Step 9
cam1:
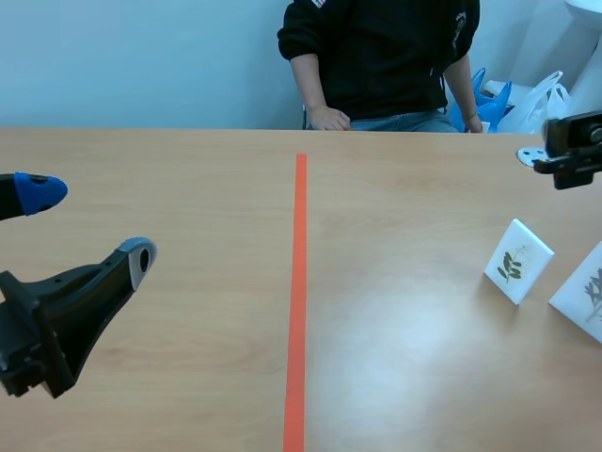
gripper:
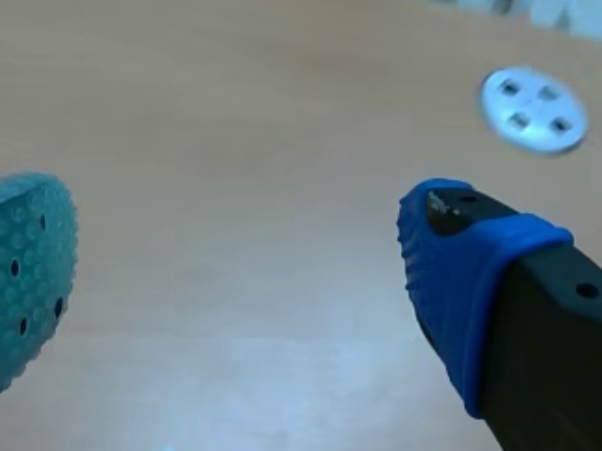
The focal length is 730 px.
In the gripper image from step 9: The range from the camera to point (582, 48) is 57 cm.
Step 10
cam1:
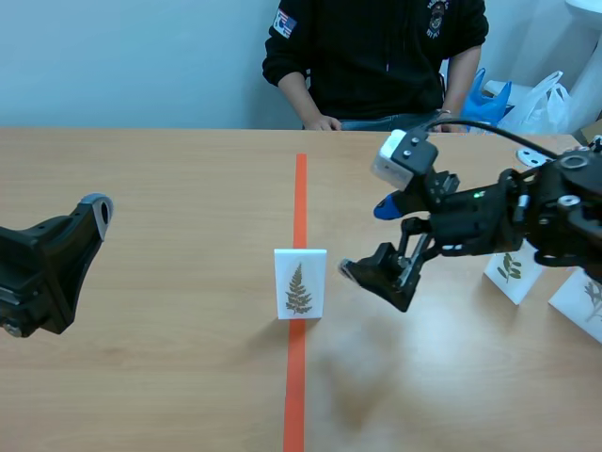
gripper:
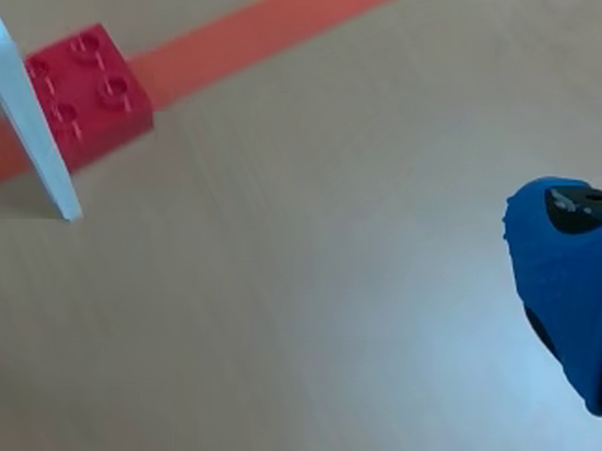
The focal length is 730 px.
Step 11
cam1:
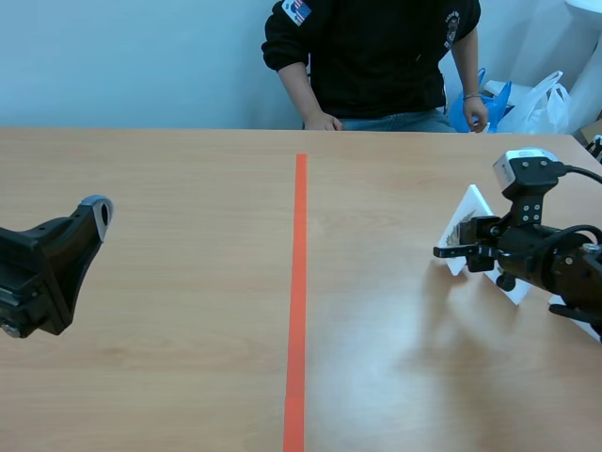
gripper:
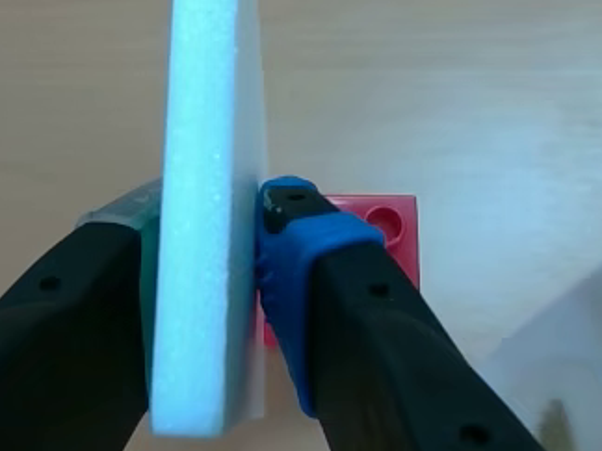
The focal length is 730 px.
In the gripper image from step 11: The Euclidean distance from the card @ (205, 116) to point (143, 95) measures 13 cm.
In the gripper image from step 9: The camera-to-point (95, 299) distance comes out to 35 cm.
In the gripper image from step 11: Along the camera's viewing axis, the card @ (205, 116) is 9 cm out.
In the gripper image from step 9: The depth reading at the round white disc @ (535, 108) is 51 cm.
